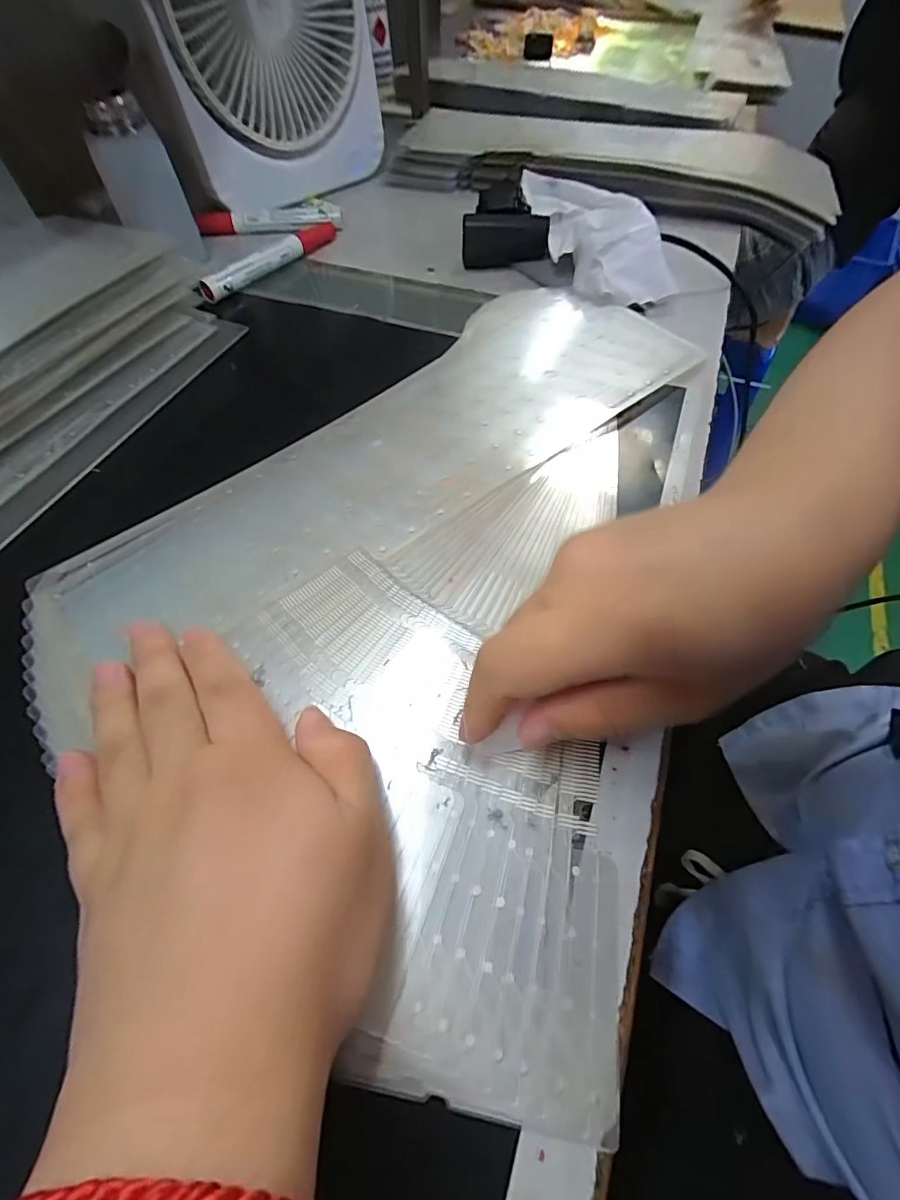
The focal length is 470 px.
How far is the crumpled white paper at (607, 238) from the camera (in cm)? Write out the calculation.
Opposite edges: (523, 170), (675, 292)
True size parallel to the image plane ≈ 15.7 cm
Apparent size = sqrt((675 - 523)^2 + (292 - 170)^2) = 195 px
Depth = focal length * true size / apparent size = 470 * 15.7 / 195 = 37.8 cm
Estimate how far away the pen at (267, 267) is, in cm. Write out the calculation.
Opposite edges: (201, 294), (338, 226)
True size parallel to the image plane ≈ 12.7 cm
Apparent size = sqrt((338 - 201)^2 + (294 - 226)^2) = 153 px
Depth = focal length * true size / apparent size = 470 * 12.7 / 153 = 39.0 cm
